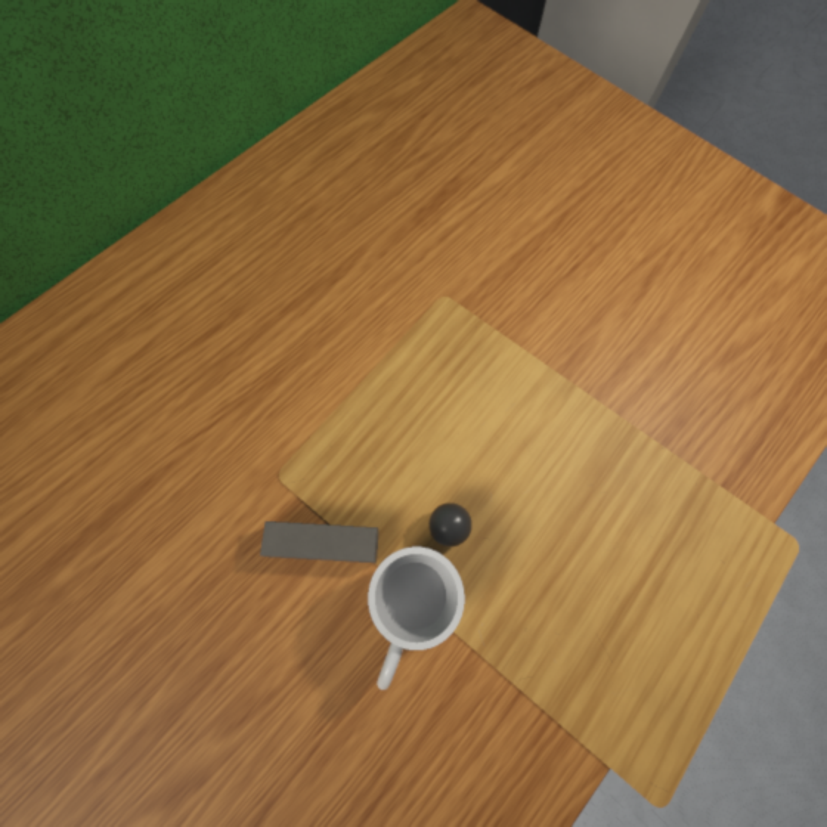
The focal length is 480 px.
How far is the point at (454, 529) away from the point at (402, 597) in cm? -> ~7.8 cm
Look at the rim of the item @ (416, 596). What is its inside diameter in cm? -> ~6.5 cm
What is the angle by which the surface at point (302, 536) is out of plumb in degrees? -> ~90°
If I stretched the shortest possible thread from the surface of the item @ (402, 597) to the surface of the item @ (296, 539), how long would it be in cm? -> ~0.9 cm
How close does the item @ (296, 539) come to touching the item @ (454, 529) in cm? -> ~4.6 cm
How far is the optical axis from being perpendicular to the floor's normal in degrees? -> ~71°
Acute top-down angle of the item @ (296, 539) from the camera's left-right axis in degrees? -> ~3°
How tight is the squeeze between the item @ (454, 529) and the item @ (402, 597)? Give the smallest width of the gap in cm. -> ~1.4 cm
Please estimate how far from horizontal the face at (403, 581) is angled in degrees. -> ~0°
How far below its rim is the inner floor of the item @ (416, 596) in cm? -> ~5.7 cm
